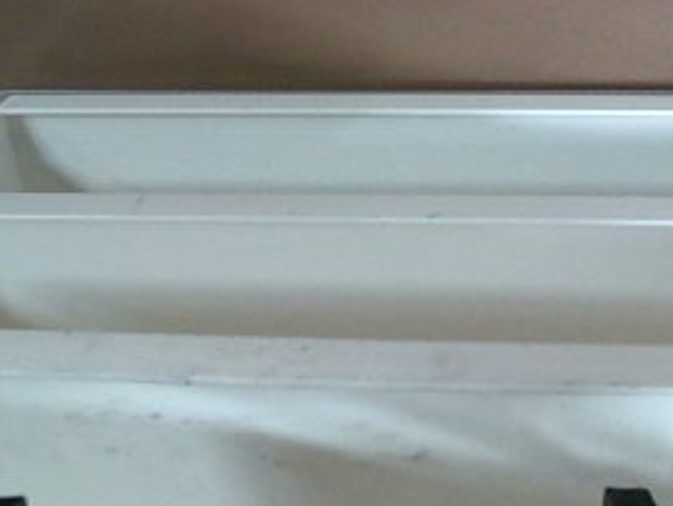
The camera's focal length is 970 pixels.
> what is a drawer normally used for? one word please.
storage
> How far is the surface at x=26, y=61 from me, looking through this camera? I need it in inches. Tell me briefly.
12.3 inches from the camera.
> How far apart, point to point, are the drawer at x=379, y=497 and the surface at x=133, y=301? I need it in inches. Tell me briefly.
approx 3.7 inches
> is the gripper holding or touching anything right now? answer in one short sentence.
it doesn't look like it's holding anything.
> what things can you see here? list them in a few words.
white drawer-like panels, brown surface, black gripper tips
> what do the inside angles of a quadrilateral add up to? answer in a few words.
360 degrees
